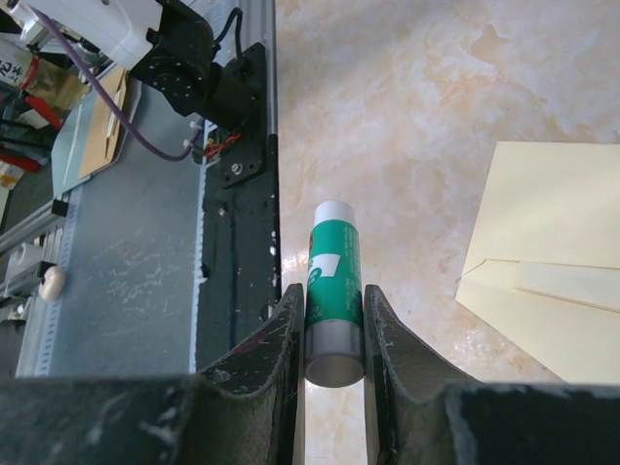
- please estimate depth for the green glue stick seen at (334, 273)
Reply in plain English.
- Roughly 14.1 cm from the viewpoint.
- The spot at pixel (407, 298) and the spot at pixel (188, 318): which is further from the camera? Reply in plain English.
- The farther one is the spot at pixel (188, 318).
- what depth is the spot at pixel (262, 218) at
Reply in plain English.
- Close to 46.8 cm.
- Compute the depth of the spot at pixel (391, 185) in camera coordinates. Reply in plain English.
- 37.2 cm.
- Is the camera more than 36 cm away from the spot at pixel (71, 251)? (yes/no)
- Yes
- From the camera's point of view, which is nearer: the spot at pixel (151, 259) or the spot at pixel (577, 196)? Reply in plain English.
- the spot at pixel (577, 196)
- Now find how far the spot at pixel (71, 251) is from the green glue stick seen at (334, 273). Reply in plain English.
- Somewhere around 73.3 cm.
